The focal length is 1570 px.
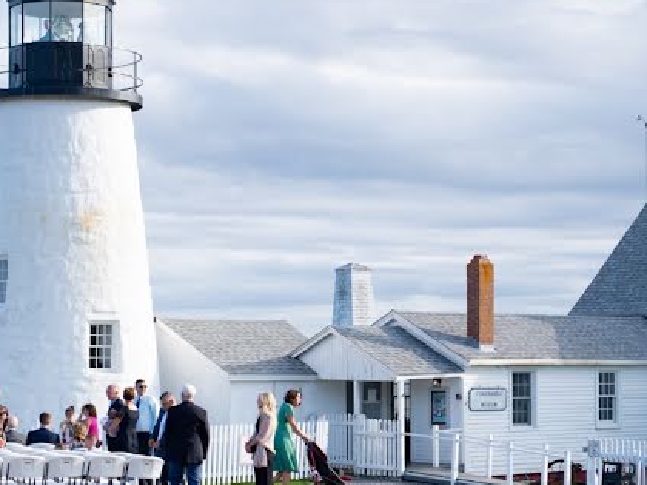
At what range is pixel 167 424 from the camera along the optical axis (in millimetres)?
21740

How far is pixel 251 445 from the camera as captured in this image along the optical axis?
22.2 meters

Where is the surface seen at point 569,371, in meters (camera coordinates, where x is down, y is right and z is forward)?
(3.17, 6.00, 38.02)

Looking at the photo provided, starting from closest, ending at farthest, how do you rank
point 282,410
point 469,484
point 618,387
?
point 282,410
point 469,484
point 618,387

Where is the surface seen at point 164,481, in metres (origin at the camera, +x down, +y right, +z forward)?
(3.41, -2.27, 22.65)

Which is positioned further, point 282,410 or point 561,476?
point 561,476

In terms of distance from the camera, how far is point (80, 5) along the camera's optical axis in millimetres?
33296

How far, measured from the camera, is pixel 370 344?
35.9 metres

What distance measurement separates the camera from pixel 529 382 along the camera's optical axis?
37.3 m

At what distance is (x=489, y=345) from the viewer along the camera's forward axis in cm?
3657

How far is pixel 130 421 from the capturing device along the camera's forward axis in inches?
984

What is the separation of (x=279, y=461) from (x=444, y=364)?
10.4 meters

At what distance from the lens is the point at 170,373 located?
36847 millimetres

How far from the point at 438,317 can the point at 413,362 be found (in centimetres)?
300

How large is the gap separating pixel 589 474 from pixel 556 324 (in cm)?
995

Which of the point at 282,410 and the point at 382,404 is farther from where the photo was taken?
the point at 382,404

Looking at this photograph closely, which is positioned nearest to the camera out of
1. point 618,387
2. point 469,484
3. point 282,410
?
point 282,410

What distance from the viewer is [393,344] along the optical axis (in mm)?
36290

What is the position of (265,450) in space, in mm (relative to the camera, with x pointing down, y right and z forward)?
(2914, -804, 22111)

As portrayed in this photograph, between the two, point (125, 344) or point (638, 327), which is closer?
point (125, 344)

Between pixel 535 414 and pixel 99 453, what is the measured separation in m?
16.9

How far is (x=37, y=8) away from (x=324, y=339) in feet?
32.0

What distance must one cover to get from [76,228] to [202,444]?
12.7 m
